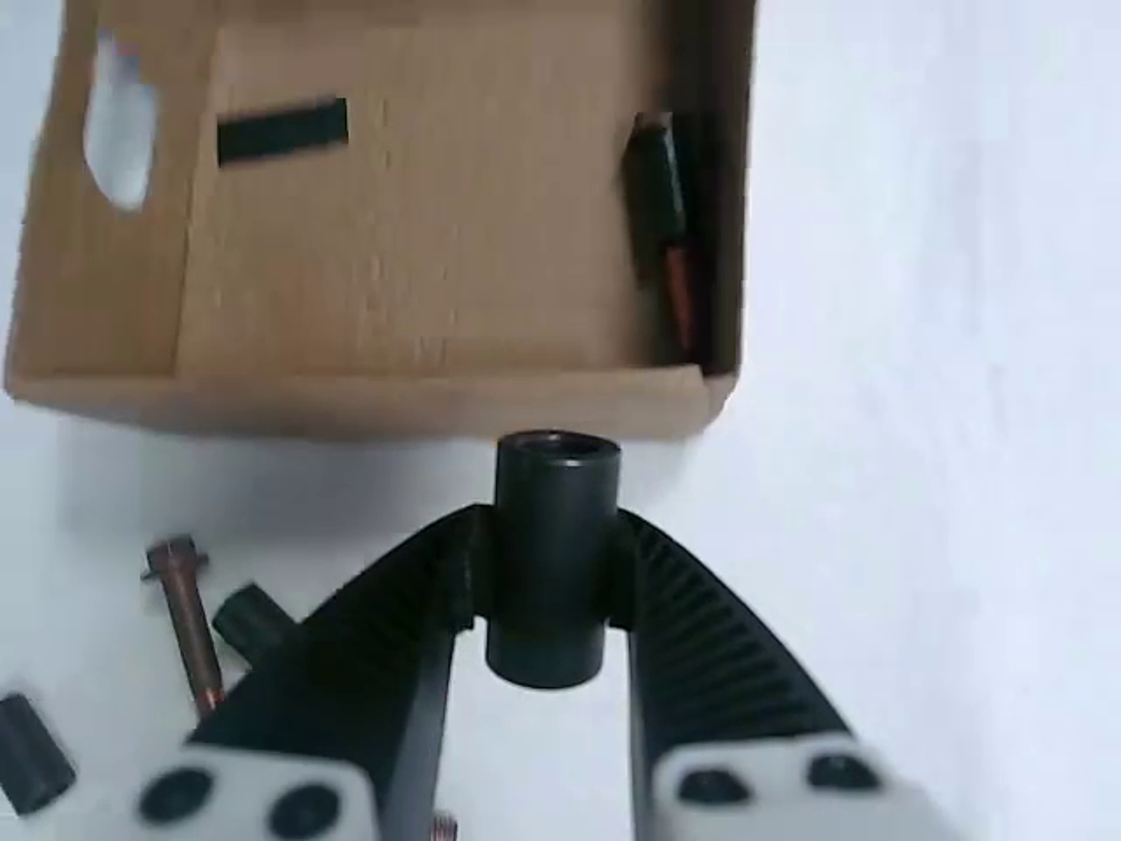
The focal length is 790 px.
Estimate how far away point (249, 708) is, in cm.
8.5
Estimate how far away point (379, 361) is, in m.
0.246
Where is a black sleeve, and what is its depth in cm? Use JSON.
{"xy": [552, 528], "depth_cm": 12.6}
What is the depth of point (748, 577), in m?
0.224
